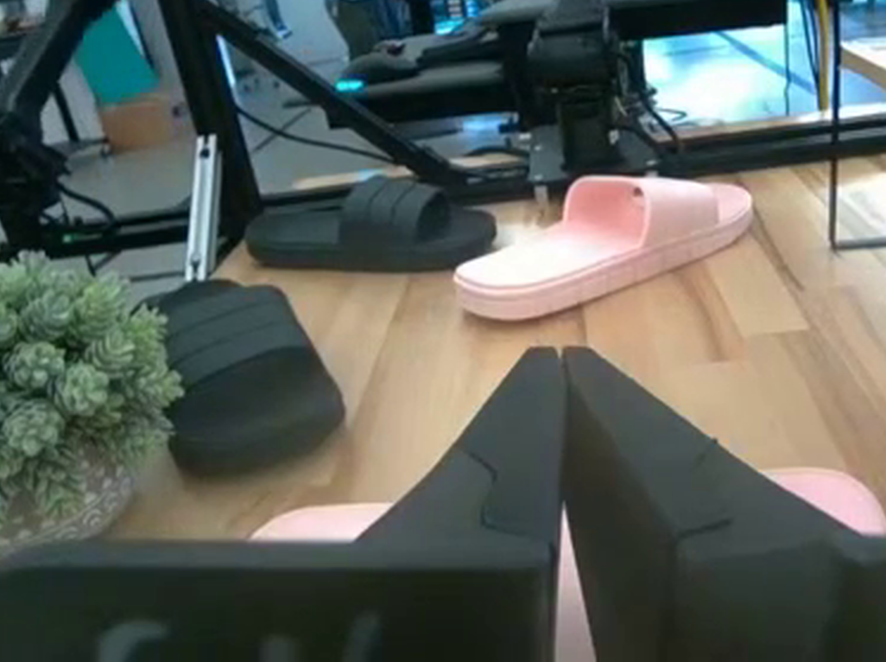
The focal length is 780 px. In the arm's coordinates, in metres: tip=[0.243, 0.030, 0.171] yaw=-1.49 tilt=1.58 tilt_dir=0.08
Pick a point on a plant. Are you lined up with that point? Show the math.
Plant: at (8, 387)
Going straight down, the gripper lands: below the image
Error right in the image ≈ -0.231 m
Error up in the image ≈ 0.183 m
Image right, in the arm's axes = (cos(yaw), sin(yaw)) = (cos(-1.49), sin(-1.49)) = (0.081, -0.997)
Image up, in the arm's axes = (-sin(yaw), cos(yaw)) = (0.997, 0.081)
Move = error right * image right + error up * image up = -0.231 * (0.081, -0.997) + 0.183 * (0.997, 0.081) = (0.164, 0.245) m
Goal = tip + move = (0.243, 0.030) + (0.164, 0.245) = (0.407, 0.275) m
Length of the move = sqrt(0.164^2 + 0.245^2) = 0.295 m
Lined up (within 0.02 m)? 0.295 >= 0.02, so no
